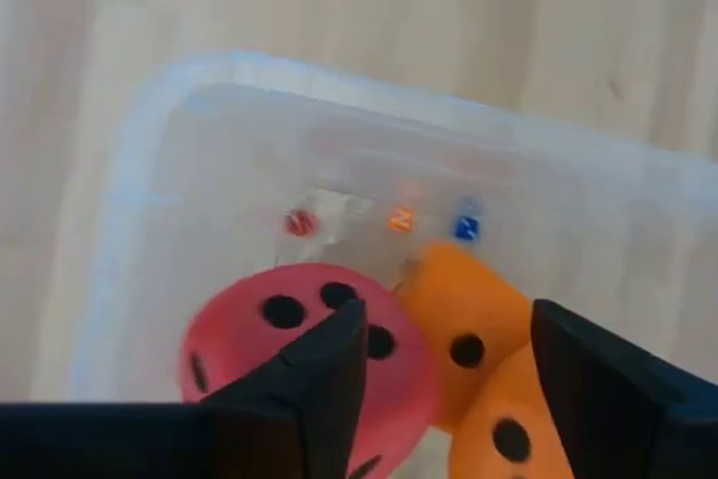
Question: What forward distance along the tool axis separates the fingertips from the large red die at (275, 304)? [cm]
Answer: 3.9

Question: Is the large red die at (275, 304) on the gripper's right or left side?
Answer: left

